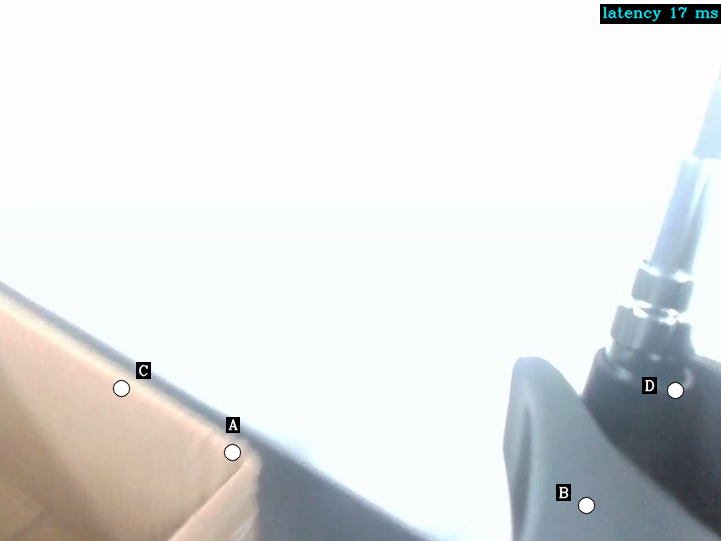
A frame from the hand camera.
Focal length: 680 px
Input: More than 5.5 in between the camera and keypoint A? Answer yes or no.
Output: Yes
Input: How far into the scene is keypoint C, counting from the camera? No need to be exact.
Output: 10 in
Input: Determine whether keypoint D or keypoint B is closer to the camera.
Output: Keypoint B
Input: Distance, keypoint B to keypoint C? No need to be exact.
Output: 9 in
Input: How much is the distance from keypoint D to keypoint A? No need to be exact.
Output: 6 in
